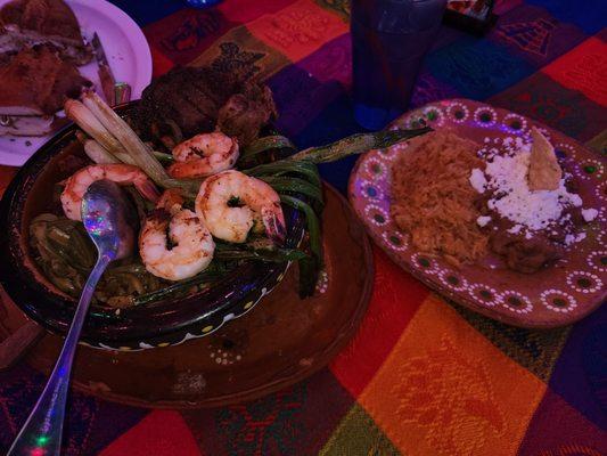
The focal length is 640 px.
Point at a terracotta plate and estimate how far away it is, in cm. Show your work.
Location: (491, 277)
Endpoints: (370, 152), (603, 298)
Span in pixels = √((603 - 370)² + (298 - 152)²) = 275 px
Actual span ≈ 25.2 cm
Depth = focal length × actual span / span in pixels = 640 × 25.2 / 275 = 58.6 cm
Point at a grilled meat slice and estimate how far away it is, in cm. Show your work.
Location: (205, 104)
Endpoints: (139, 104), (273, 105)
Span in pixels = √((273 - 139)² + (105 - 104)²) = 134 px
Actual span ≈ 12.0 cm
Depth = focal length × actual span / span in pixels = 640 × 12.0 / 134 = 57.3 cm
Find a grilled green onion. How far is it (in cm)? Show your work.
Location: (357, 145)
Endpoints: (287, 159), (431, 129)
Span in pixels = √((431 - 287)² + (159 - 129)²) = 147 px
Actual span ≈ 12.6 cm
Depth = focal length × actual span / span in pixels = 640 × 12.6 / 147 = 54.9 cm
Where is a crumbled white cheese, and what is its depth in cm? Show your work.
Location: (521, 193)
Endpoints: (487, 163), (557, 219)
Span in pixels = √((557 - 487)² + (219 - 163)²) = 90 px
Actual span ≈ 8.6 cm
Depth = focal length × actual span / span in pixels = 640 × 8.6 / 90 = 61.2 cm
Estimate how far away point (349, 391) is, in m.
0.543
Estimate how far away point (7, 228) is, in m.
0.515
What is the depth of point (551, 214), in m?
0.611
